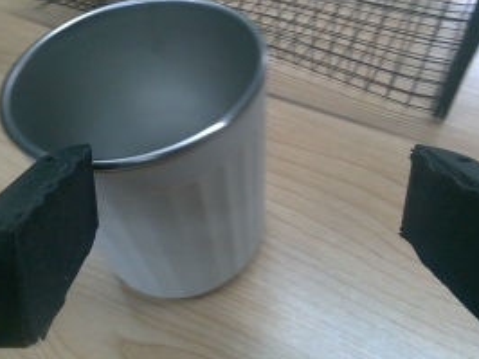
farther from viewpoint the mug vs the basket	the basket
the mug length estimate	4.7 in
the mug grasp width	3.0 in
